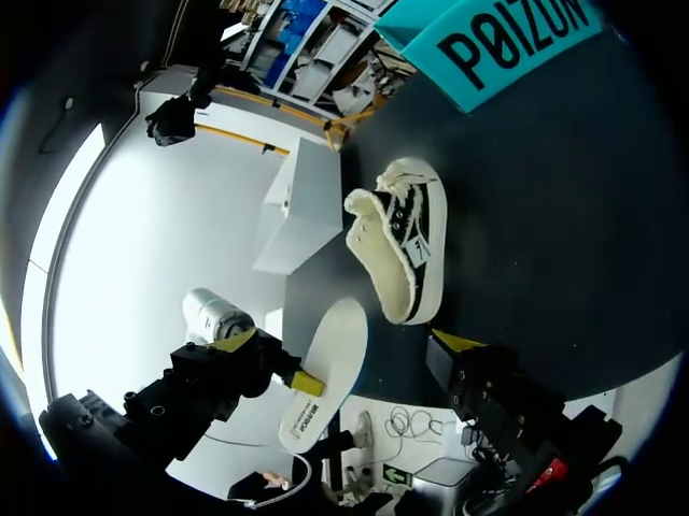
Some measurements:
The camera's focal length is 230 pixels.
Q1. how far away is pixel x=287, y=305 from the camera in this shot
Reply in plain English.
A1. The depth is 78.1 centimetres.

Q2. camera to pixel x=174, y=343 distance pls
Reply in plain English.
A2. Roughly 112.9 centimetres from the viewpoint.

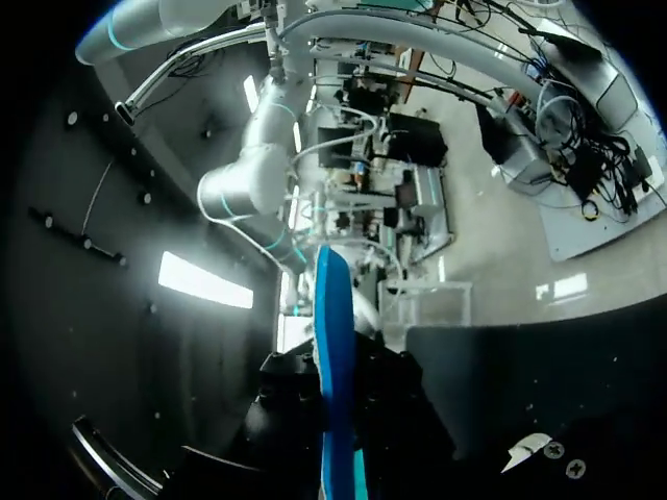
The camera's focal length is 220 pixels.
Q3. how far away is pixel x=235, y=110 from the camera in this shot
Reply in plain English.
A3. The depth is 287.5 centimetres.

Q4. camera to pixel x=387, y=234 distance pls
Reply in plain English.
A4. Roughly 318.7 centimetres from the viewpoint.

